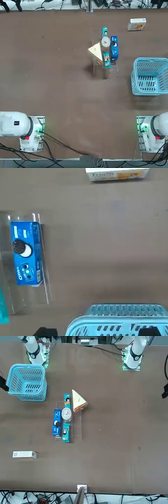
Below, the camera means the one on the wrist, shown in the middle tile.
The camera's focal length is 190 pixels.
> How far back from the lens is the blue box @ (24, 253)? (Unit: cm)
around 51.5cm
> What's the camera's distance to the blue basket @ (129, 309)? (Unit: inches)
around 22.8in
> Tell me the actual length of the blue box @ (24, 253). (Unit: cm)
around 17.4cm
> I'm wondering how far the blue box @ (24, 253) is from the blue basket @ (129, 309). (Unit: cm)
around 34.2cm
